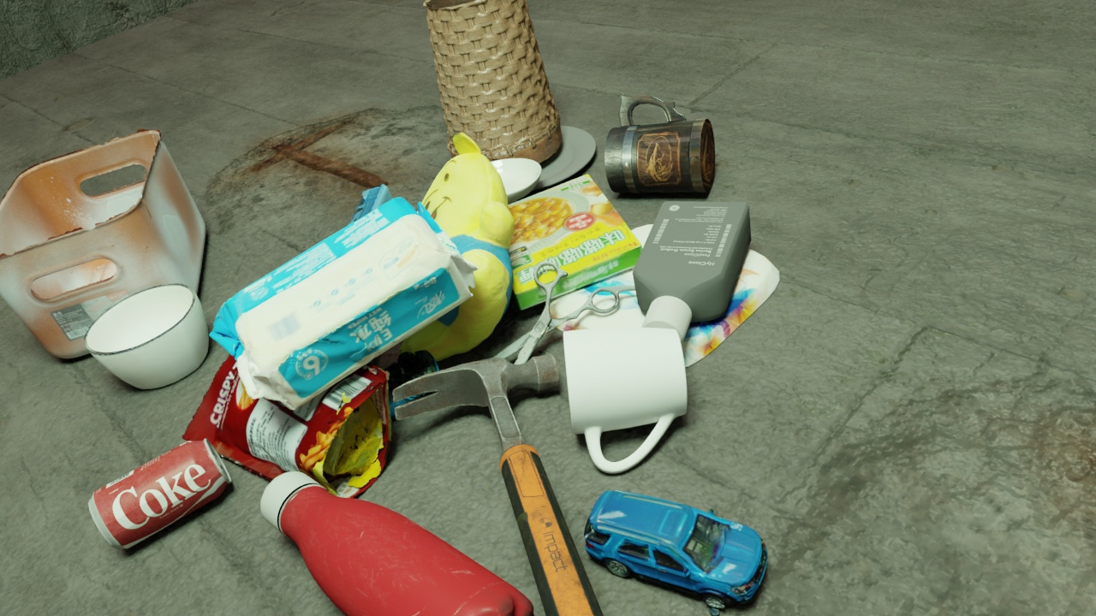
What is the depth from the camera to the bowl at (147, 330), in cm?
82.1
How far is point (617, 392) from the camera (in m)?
0.569
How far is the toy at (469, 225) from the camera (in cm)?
76.8
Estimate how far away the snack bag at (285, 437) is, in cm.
67.1
